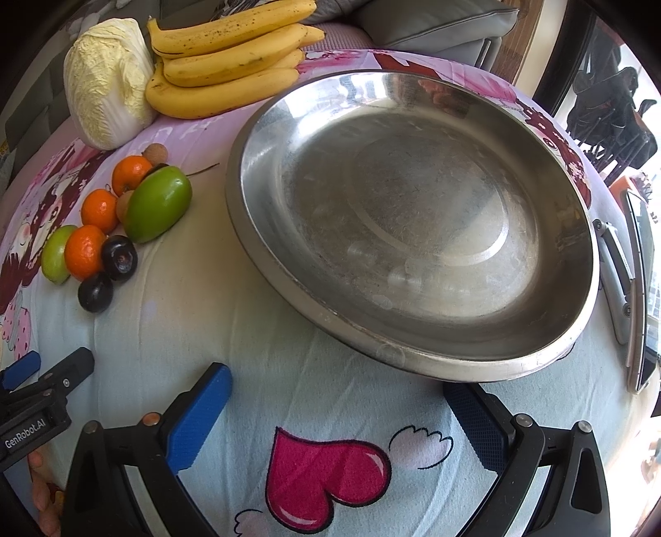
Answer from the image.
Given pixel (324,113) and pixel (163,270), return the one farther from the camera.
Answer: Pixel (324,113)
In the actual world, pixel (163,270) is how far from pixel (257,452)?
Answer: About 0.108 m
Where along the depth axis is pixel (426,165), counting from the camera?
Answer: About 0.151 m
